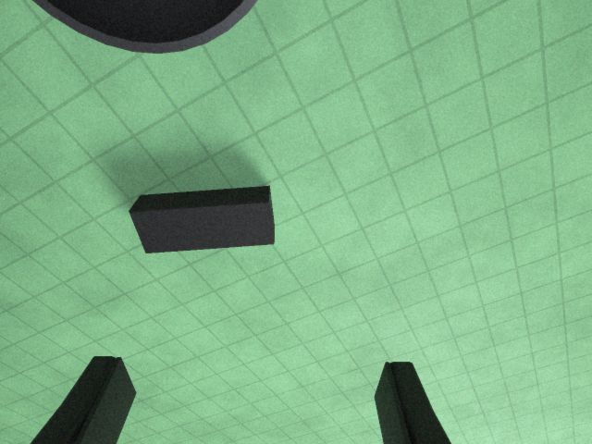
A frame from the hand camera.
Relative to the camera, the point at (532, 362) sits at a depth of 27 cm.
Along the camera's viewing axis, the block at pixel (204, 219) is 16 cm out.
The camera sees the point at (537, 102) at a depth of 15 cm.
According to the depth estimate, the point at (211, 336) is 23 cm from the camera.
